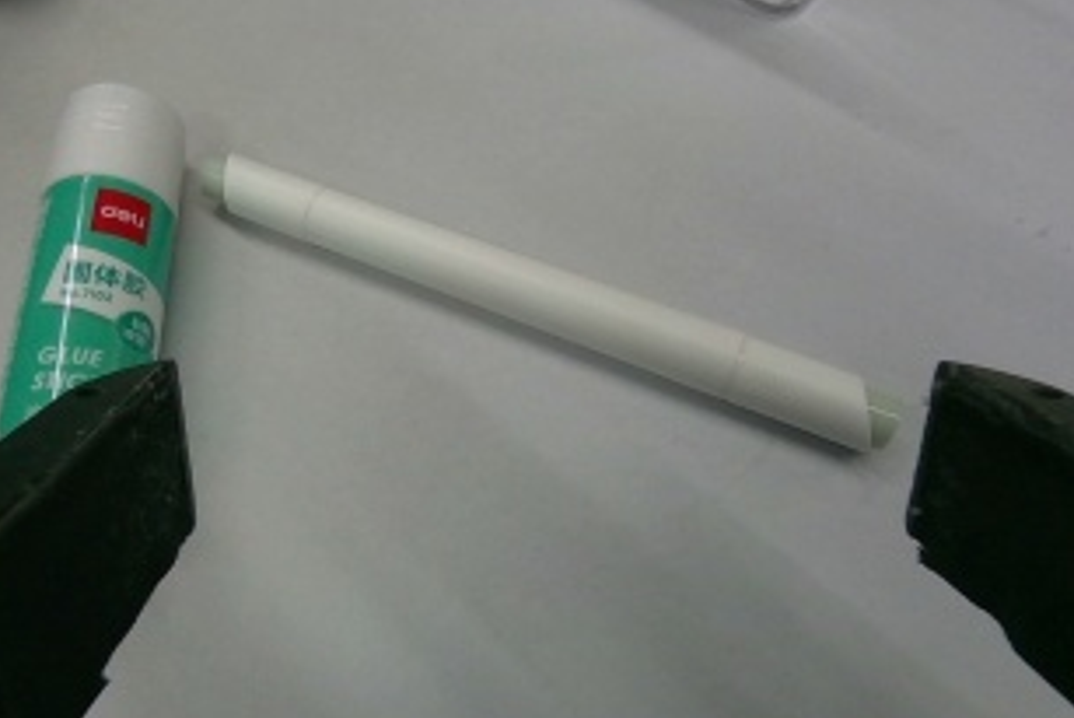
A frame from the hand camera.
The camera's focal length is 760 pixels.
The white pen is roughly 1.2 cm across.
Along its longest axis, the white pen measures 14.6 cm.
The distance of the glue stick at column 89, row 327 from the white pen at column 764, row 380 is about 11.9 cm.
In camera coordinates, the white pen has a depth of 13.7 cm.
